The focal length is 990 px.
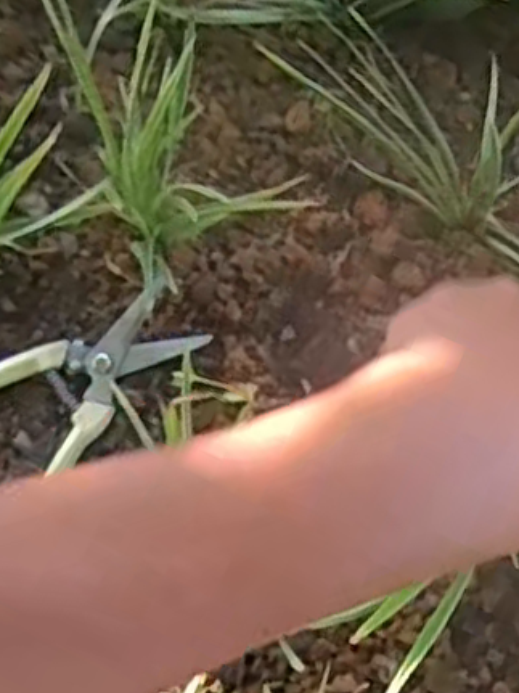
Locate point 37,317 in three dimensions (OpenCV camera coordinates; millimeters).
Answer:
(-142, -17, 665)

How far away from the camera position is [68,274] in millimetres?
667

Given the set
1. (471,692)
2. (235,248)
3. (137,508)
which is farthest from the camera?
(235,248)

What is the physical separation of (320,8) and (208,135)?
0.381ft

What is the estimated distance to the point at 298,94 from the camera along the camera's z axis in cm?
70.1

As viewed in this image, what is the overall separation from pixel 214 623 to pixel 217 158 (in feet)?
1.644

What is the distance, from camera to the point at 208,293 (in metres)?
0.653

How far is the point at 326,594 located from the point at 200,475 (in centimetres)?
4.1

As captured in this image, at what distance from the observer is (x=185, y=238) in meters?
0.648

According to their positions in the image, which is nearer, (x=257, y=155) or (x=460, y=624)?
(x=460, y=624)

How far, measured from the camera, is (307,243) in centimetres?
66.6

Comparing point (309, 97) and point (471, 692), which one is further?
point (309, 97)

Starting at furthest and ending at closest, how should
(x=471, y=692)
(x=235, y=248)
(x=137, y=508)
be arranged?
(x=235, y=248)
(x=471, y=692)
(x=137, y=508)

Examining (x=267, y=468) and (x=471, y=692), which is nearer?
(x=267, y=468)

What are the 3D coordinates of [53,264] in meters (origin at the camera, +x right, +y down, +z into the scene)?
(-0.133, -0.052, 0.676)

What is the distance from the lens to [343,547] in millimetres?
233

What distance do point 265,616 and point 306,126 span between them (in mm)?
510

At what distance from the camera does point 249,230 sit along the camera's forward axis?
26.31 inches

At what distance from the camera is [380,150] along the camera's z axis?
2.215ft

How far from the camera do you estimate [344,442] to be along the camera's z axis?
24.1cm

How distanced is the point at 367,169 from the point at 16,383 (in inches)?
10.57

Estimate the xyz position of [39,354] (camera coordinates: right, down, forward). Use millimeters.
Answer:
(-137, 6, 642)

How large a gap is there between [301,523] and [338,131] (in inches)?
19.53
